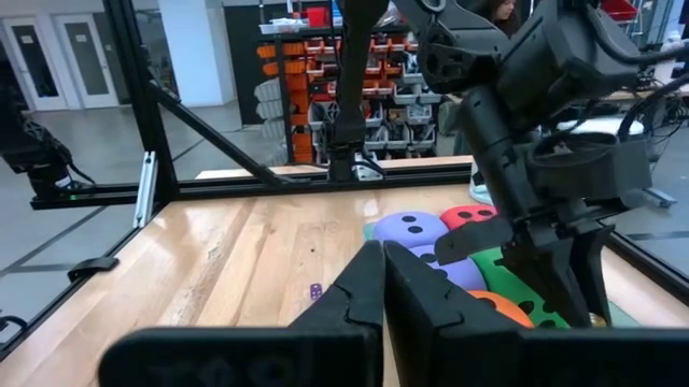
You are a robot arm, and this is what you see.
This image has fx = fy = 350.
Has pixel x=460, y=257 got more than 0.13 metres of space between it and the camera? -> Yes.
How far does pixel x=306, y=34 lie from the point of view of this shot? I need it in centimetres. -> 235.0 centimetres.
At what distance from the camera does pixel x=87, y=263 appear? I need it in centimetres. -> 50.0 centimetres.
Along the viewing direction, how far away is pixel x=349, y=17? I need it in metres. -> 0.497 metres.
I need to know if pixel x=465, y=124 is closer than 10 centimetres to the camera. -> No.
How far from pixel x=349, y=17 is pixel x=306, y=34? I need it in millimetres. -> 2050 millimetres.
